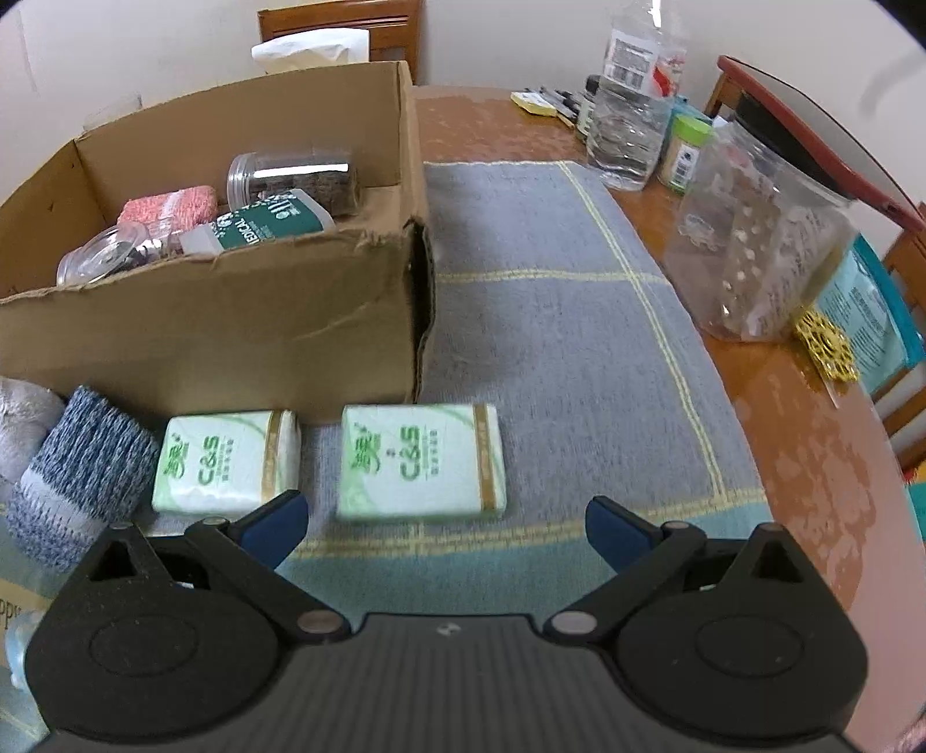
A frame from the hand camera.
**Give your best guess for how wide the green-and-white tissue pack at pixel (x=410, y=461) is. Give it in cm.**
6.2 cm

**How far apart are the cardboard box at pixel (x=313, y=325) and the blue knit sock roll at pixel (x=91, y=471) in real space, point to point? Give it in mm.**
115 mm

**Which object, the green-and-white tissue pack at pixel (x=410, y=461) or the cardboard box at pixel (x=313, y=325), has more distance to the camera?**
The green-and-white tissue pack

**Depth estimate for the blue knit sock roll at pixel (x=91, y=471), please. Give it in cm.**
12.9 cm

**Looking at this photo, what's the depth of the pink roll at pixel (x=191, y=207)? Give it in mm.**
242 mm

